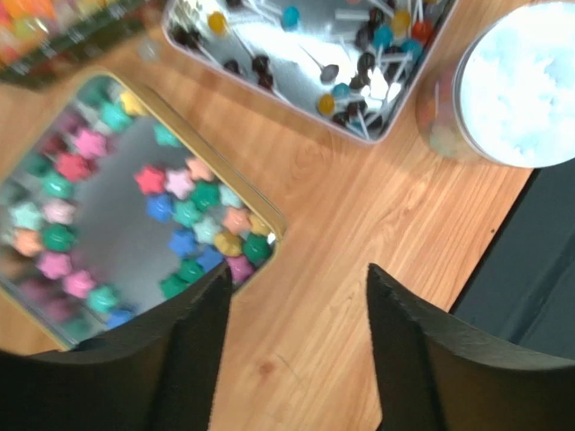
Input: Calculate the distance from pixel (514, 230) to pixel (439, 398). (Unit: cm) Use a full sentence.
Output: Measured point to point, pixel (514, 230) and pixel (439, 398) are 29.4 cm apart.
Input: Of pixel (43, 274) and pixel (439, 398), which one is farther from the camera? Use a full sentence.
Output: Of the pair pixel (439, 398) and pixel (43, 274), the one farther out is pixel (43, 274).
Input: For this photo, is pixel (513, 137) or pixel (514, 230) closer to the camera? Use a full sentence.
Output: Comparing pixel (513, 137) with pixel (514, 230), the nearer to the camera is pixel (513, 137).
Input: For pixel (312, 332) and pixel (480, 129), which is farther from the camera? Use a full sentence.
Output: Of the two, pixel (312, 332) and pixel (480, 129), the farther is pixel (312, 332).
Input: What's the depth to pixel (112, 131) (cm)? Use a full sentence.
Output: Measured from the camera, pixel (112, 131) is 32.3 cm away.
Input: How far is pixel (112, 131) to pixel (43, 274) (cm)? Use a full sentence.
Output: The direct distance between pixel (112, 131) and pixel (43, 274) works out to 13.2 cm.
